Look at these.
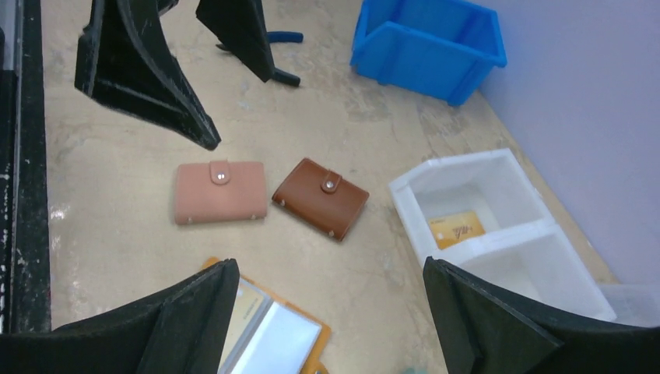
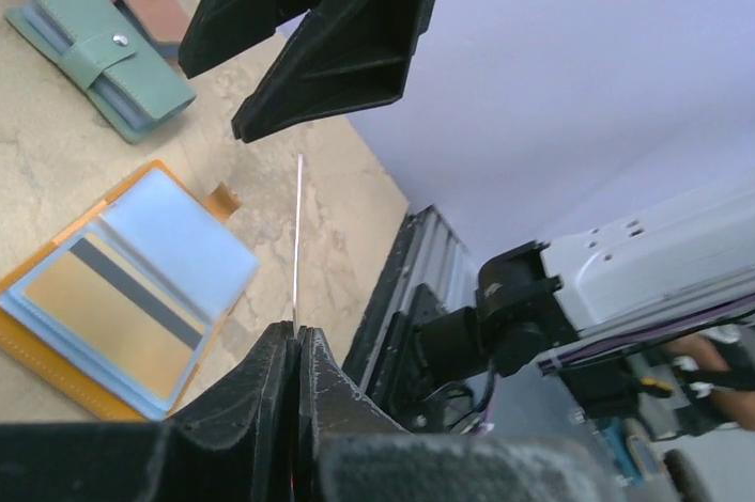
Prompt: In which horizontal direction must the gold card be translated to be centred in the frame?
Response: Right.

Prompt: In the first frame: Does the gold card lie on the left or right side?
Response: Right.

